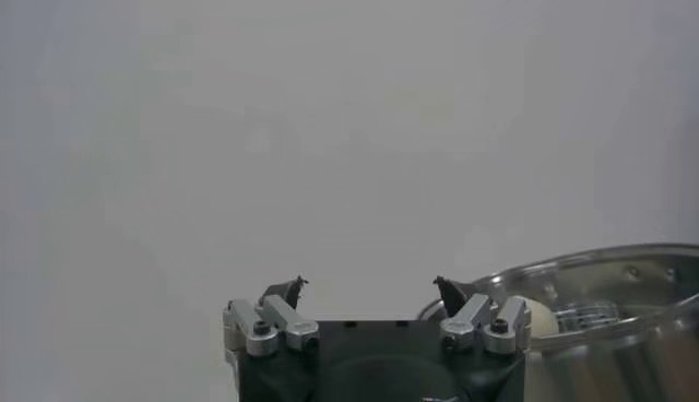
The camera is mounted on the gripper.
In this picture, how far from the camera is the spot at pixel (390,68) in cm?
Answer: 67.4 centimeters
Is it the spot at pixel (667,113) or the spot at pixel (130,15) that's farther from the camera?
Answer: The spot at pixel (667,113)
Of the spot at pixel (643,38) and the spot at pixel (145,303), is the latter farther from the camera? (Y/N)
Answer: N
Looking at this photo, what's the depth of the spot at pixel (66,203) in cm?
Answer: 59.6 centimeters
From the spot at pixel (643,38), how far is the spot at pixel (130,15) in cm?
Answer: 99.2 centimeters
What's the distance between the spot at pixel (66,203) and the spot at pixel (667,113) in cm?
Answer: 114.1 centimeters
Let me know whether the spot at pixel (176,239) is farther from the camera than 100 centimeters. (Y/N)
Answer: N
Roughly how far is the spot at pixel (390,68) from the spot at pixel (145,303) in the actual scene in cm?
Answer: 60.3 centimeters
